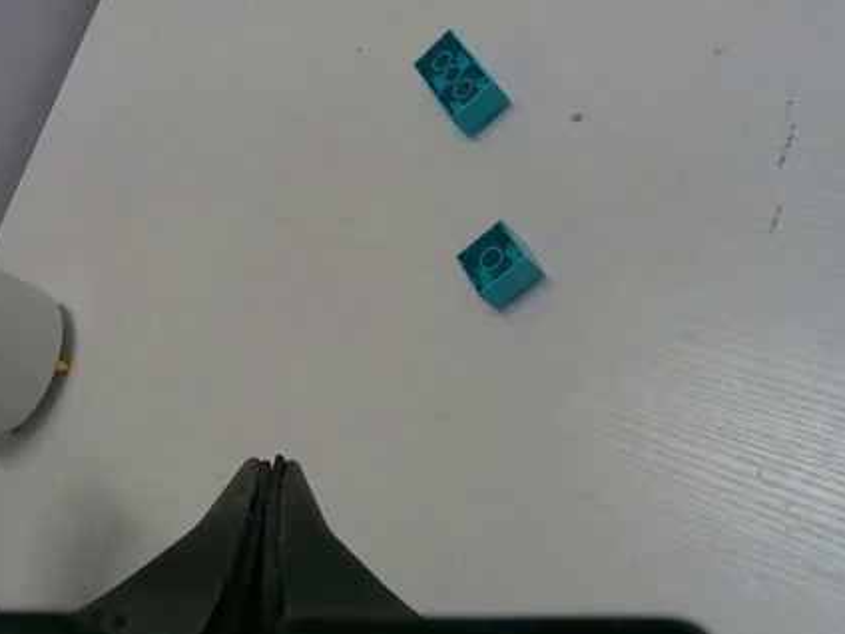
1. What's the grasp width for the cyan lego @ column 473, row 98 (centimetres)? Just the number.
3.1
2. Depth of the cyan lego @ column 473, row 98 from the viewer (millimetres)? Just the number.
454
